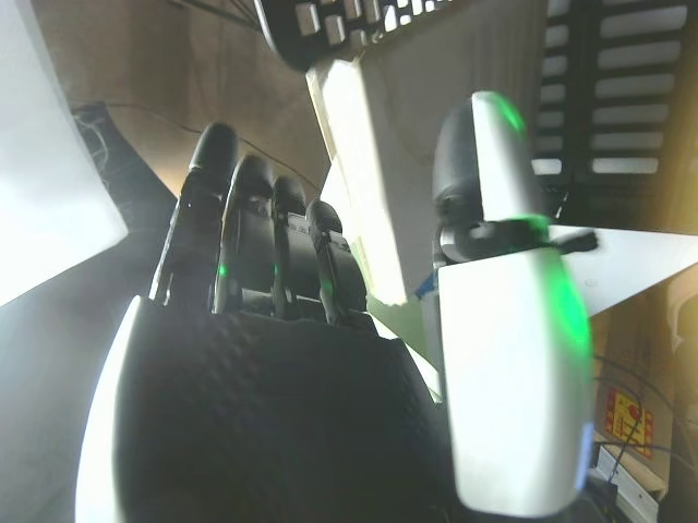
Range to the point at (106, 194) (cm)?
I'd say 62.2 centimetres.
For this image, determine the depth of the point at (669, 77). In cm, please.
It's roughly 30.0 centimetres from the lens.
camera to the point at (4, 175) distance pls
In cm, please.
The camera is 48.8 centimetres from the point at (4, 175).
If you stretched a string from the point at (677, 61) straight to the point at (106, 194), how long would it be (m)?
approx 0.787 metres
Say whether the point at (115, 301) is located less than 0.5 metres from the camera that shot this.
no
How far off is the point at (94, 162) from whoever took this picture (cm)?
Approximately 57.7 centimetres.
